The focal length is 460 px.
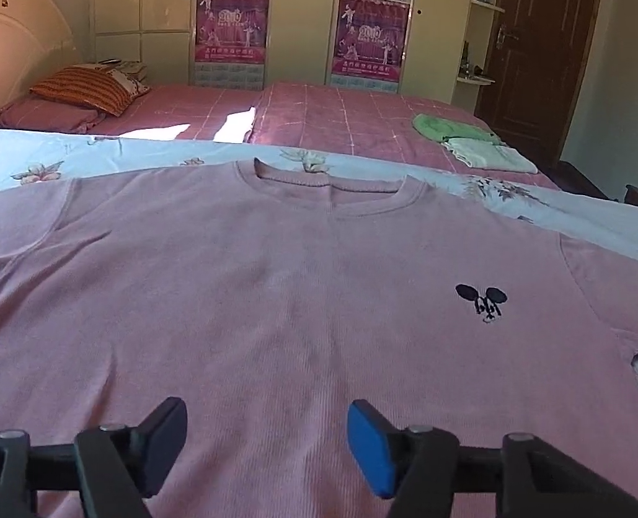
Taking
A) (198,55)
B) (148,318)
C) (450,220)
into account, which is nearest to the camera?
(148,318)

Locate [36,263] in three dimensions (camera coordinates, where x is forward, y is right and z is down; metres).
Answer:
(0.304, -0.213, -0.001)

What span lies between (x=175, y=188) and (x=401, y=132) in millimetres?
1217

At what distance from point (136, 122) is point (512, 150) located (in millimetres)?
1316

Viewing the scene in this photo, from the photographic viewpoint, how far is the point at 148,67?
229.9 cm

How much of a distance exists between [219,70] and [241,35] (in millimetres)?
239

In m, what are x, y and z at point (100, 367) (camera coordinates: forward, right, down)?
(0.244, -0.127, 0.062)

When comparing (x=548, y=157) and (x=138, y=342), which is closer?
(x=138, y=342)

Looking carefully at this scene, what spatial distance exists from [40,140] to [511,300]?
0.569 m

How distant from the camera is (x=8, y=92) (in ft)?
4.555

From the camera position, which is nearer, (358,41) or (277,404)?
(277,404)

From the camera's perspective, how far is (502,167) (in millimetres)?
1347

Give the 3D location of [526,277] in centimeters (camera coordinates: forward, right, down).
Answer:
(38.5, 18.6, 1.3)

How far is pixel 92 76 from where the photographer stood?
1.569m

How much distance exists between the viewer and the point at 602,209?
22.22 inches

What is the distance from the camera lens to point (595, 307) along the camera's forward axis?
1.194 feet

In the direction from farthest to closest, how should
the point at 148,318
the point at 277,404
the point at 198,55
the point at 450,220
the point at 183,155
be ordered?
1. the point at 198,55
2. the point at 183,155
3. the point at 450,220
4. the point at 148,318
5. the point at 277,404

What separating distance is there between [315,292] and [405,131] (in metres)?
1.325

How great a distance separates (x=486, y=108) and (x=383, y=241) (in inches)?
117.84

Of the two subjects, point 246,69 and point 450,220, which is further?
point 246,69

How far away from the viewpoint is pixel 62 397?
22.0cm

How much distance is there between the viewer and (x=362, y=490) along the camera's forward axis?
20.2cm

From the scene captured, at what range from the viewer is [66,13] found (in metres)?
1.788
